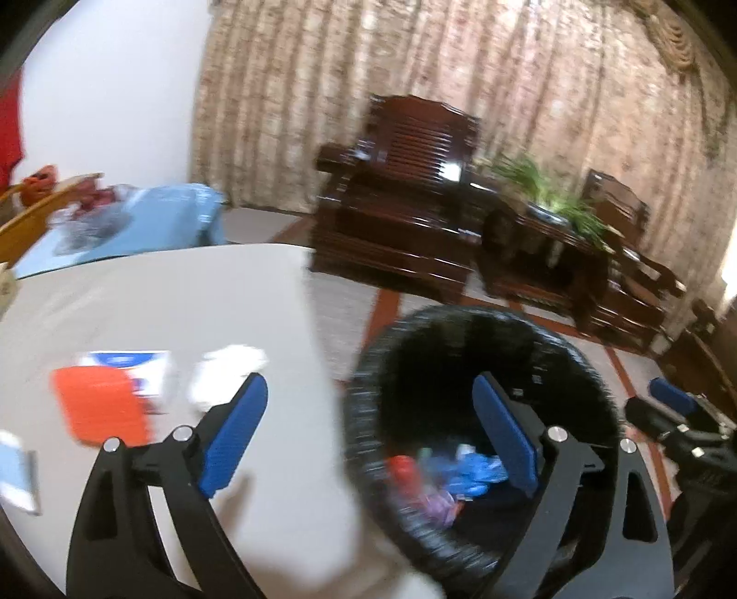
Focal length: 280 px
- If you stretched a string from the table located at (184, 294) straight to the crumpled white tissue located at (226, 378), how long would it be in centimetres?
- About 19.8 cm
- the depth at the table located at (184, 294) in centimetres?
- About 33.1 cm
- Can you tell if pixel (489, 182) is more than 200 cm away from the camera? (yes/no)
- No
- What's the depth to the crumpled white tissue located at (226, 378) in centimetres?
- About 20.8 cm
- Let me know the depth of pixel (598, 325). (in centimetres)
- About 127.5 cm
